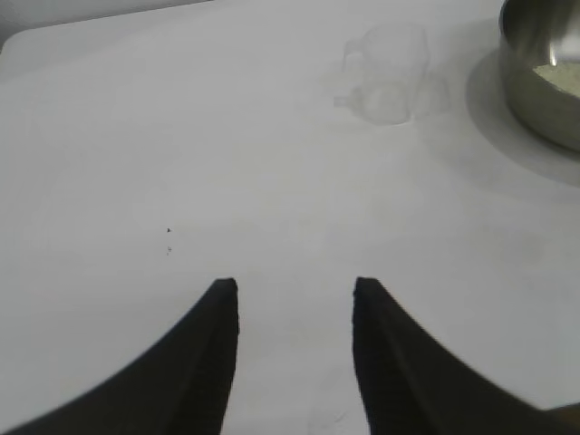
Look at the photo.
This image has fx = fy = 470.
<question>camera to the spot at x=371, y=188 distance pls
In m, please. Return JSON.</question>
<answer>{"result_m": 0.435}</answer>
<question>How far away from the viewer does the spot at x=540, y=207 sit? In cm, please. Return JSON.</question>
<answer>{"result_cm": 41.4}</answer>
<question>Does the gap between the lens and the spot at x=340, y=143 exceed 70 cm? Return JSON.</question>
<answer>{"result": false}</answer>
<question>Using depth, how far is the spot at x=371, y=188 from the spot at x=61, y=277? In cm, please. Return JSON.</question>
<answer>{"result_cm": 28.3}</answer>
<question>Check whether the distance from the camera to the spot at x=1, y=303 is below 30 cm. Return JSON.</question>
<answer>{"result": false}</answer>
